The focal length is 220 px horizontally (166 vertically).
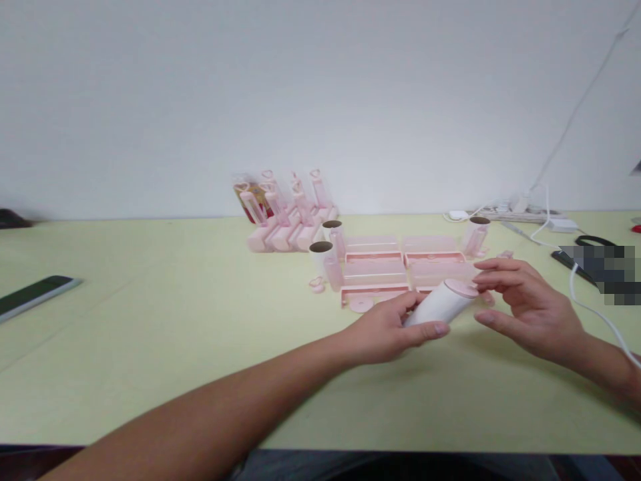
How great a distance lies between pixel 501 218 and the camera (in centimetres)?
50.7

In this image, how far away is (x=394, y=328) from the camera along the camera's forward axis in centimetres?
22.6

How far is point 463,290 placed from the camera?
21.0 cm

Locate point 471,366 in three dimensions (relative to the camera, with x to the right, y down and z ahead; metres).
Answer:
(0.186, 0.210, 0.231)

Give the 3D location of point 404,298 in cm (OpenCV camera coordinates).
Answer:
(10.4, 9.7, 25.5)

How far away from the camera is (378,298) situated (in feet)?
1.155

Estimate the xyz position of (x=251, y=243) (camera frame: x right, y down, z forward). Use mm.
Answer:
(-147, 11, 545)

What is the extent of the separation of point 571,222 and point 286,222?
71.5cm

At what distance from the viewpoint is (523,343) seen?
15.6 cm

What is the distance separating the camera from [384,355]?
21.5 centimetres

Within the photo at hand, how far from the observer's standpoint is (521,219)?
492 mm

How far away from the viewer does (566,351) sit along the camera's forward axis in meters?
0.145

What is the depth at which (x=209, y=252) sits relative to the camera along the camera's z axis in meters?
0.591
